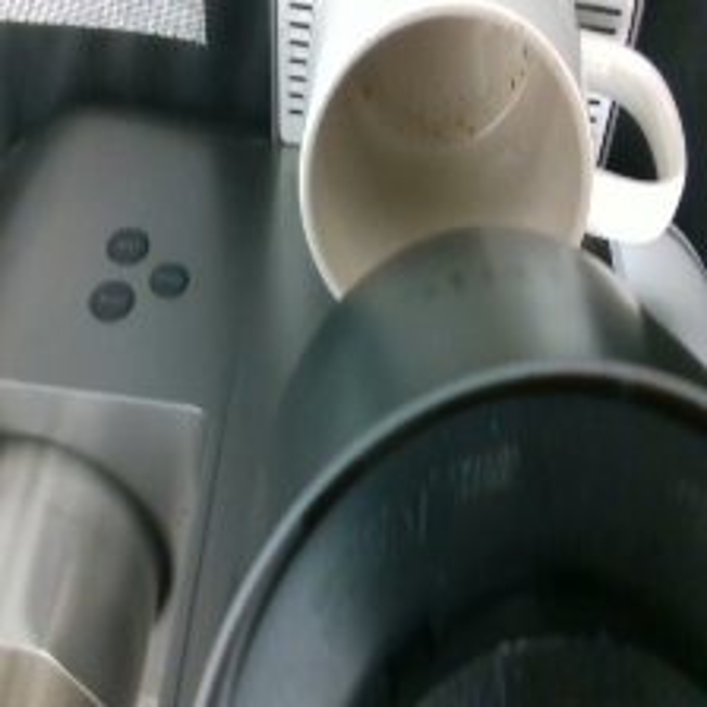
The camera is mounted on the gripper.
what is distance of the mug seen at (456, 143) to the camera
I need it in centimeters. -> 33.3
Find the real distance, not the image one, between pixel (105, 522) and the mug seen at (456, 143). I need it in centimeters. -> 17.5
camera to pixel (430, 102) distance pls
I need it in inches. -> 13.1
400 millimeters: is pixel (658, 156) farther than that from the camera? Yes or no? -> No.
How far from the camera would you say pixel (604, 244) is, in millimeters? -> 338
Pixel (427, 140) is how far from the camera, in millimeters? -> 334
